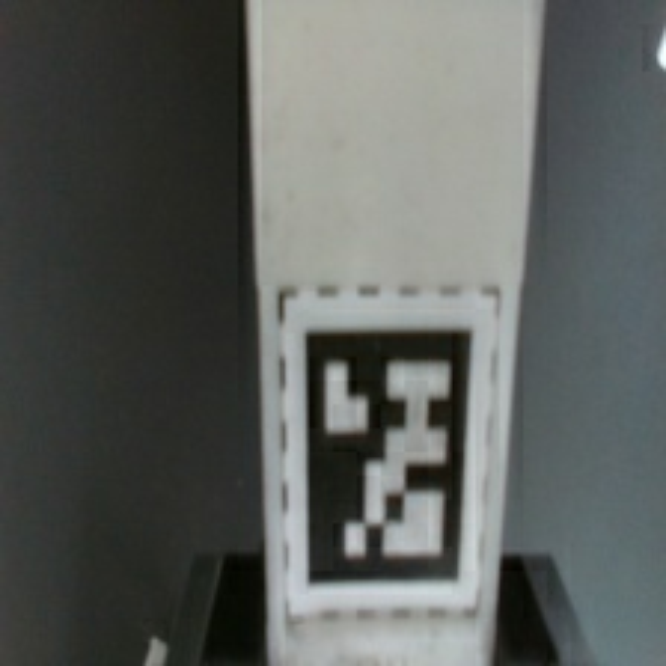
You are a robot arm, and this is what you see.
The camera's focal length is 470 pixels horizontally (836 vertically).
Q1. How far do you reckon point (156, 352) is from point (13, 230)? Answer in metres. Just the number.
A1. 0.043

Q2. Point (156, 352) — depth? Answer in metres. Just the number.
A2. 0.137

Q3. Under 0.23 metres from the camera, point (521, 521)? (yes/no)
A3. Yes

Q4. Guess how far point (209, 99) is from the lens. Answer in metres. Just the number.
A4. 0.125

